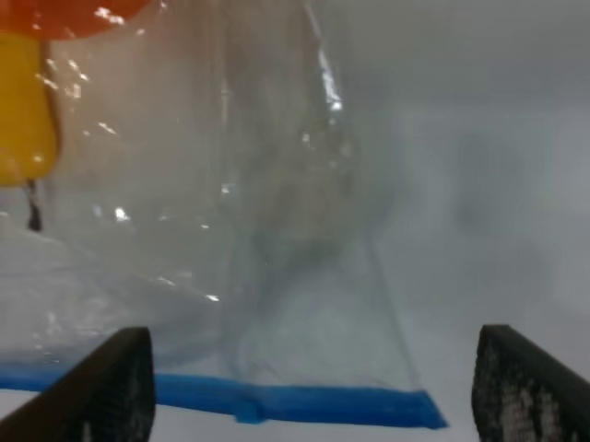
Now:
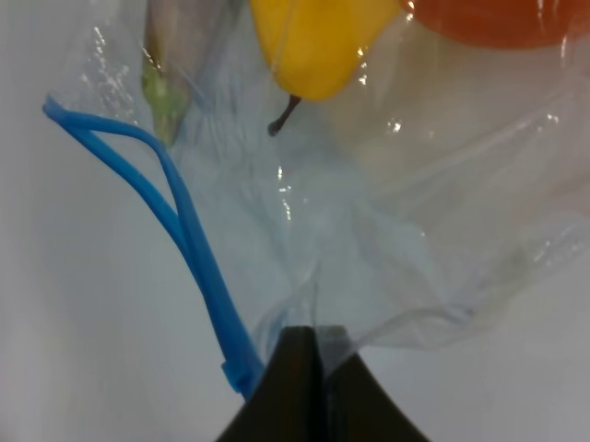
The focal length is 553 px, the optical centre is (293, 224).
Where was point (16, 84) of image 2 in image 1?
out of view
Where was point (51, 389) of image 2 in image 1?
out of view
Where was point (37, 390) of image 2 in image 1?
out of view
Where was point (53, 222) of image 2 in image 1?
out of view
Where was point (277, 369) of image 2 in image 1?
on the gripper
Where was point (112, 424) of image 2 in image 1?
out of view
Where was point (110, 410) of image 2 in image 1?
out of view
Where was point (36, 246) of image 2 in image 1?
out of view
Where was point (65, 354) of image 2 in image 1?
out of view
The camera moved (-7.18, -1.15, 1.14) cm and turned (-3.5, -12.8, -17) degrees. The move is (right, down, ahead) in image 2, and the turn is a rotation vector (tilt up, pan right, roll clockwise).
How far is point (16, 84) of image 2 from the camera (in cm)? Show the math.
Match in image 1: out of view, so can't triangulate
Estimated depth ≈ 40.9 cm
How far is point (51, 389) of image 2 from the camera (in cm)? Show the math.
Match in image 1: out of view, so can't triangulate
Estimated depth ≈ 38.8 cm
